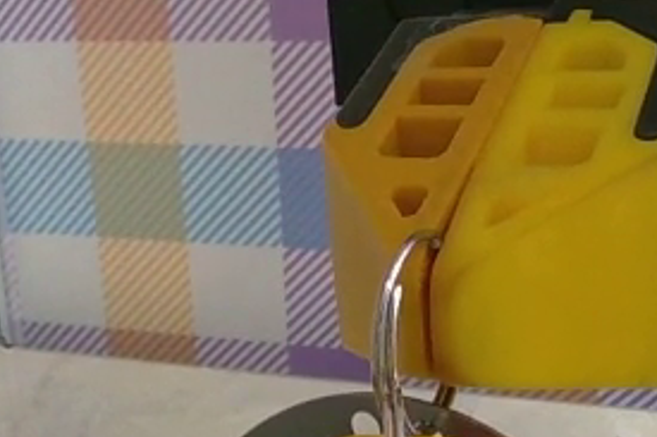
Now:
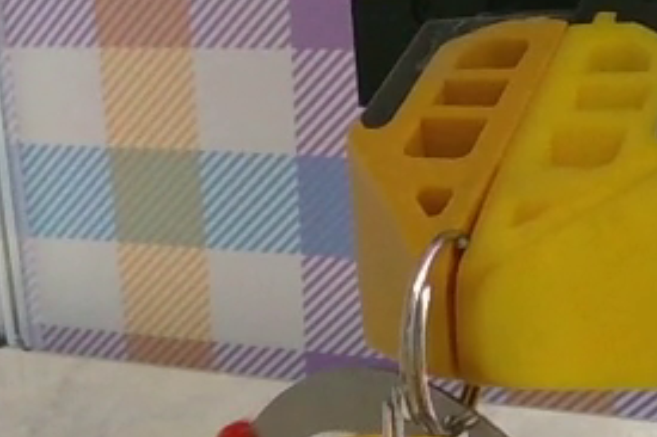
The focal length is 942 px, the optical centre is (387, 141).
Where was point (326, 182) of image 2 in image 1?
[306, 175]
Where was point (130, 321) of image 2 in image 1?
[111, 316]
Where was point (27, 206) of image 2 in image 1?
[6, 202]
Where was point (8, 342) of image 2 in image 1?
out of view
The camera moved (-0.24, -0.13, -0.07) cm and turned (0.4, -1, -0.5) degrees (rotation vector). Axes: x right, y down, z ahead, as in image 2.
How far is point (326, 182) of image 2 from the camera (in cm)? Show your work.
Match in image 1: (306, 175)
Lens distortion: small
Without the rotation = (306, 175) rotated by (-0.4, 1, 0.5) degrees = (322, 181)
Disparity in x = 322 - 326 = -4 px, too small to triangulate
Estimated depth ≈ 77.9 cm
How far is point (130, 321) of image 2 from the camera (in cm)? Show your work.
Match in image 1: (111, 316)
Lens distortion: small
Without the rotation = (111, 316) rotated by (-0.4, 1, 0.5) degrees = (127, 320)
Disparity in x = 127 - 130 = -3 px, too small to triangulate
Estimated depth ≈ 86.1 cm
